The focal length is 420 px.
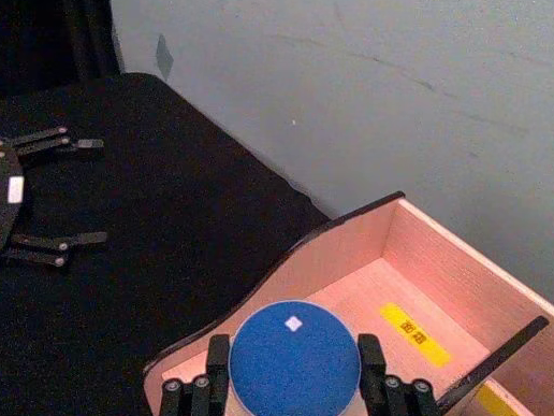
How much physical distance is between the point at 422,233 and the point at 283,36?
10.54 inches

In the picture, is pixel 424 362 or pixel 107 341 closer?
pixel 424 362

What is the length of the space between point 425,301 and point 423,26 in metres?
0.19

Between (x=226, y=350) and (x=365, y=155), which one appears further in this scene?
(x=365, y=155)

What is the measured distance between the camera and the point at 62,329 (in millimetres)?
347

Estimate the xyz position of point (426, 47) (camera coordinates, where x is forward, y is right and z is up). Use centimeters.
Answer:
(30.9, 10.9, 11.6)

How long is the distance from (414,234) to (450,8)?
154 mm

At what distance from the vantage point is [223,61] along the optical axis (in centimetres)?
54.8

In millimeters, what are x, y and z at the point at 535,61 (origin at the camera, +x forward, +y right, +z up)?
(254, 155, 88)

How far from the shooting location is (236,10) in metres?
0.48

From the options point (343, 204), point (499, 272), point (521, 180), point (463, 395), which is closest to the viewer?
point (463, 395)

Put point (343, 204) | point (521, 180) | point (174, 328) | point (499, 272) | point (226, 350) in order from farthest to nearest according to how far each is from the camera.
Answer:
point (343, 204) → point (174, 328) → point (521, 180) → point (499, 272) → point (226, 350)

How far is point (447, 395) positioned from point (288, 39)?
358 millimetres

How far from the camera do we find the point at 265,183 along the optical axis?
0.51 meters

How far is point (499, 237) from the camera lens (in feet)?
1.04

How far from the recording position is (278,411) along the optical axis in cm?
14.4

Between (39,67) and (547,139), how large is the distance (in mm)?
820

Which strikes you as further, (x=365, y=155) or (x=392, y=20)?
(x=365, y=155)

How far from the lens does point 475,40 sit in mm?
279

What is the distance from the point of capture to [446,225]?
0.35 metres

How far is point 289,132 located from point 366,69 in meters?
0.14

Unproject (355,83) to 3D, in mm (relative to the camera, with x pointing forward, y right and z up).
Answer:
(378, 70, 111)

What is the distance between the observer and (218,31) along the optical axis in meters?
0.53
